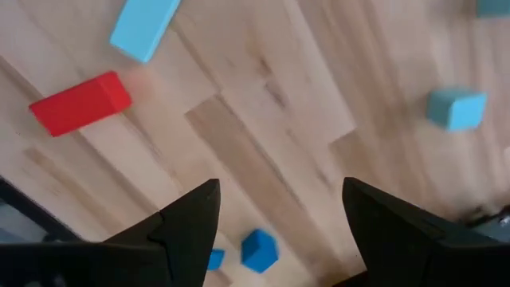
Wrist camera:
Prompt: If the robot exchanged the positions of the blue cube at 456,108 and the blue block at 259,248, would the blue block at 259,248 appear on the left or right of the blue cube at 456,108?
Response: right

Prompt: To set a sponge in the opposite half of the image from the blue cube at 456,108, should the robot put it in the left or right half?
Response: left

